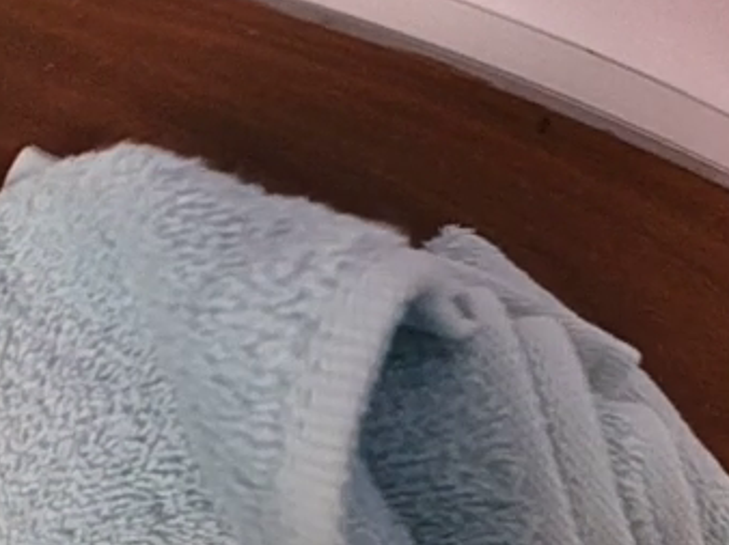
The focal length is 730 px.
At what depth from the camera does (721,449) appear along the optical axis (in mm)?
162

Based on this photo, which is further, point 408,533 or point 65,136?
point 65,136

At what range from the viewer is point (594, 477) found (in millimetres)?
101

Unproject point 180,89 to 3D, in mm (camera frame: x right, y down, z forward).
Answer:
(-48, -47, 181)

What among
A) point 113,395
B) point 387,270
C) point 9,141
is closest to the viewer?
point 387,270

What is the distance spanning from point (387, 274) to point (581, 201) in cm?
11.2

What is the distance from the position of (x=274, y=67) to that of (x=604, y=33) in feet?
0.31

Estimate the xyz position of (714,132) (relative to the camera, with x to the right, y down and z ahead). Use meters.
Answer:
(0.105, -0.044, 0.202)

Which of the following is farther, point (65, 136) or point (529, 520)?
point (65, 136)

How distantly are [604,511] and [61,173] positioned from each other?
103 millimetres

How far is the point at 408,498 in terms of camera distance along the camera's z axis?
0.10 meters

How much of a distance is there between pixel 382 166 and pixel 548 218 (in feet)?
0.14

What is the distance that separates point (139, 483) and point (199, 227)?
38mm

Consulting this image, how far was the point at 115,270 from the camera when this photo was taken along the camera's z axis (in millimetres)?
106

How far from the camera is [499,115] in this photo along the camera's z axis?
18.5 cm

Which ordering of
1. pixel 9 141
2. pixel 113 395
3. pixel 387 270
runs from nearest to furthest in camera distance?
pixel 387 270 < pixel 113 395 < pixel 9 141

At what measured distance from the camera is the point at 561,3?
196 millimetres

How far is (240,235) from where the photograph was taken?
0.09 meters

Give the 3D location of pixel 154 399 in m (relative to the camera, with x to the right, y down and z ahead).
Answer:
(-0.030, 0.018, 0.101)

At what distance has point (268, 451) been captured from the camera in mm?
79

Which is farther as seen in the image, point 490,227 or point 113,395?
point 490,227

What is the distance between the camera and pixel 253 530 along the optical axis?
0.288 feet

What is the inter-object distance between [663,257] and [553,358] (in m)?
0.09
